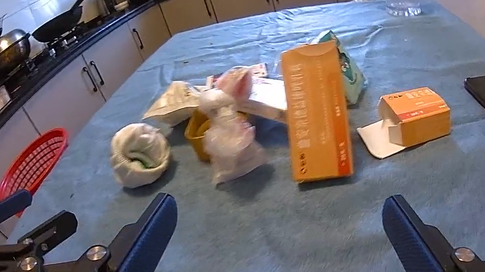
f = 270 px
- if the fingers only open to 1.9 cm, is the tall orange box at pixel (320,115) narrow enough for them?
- No
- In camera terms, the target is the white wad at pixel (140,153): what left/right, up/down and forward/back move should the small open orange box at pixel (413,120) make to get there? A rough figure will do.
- 25 cm left, 3 cm down and 3 cm forward
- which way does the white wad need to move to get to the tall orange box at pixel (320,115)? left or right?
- Right
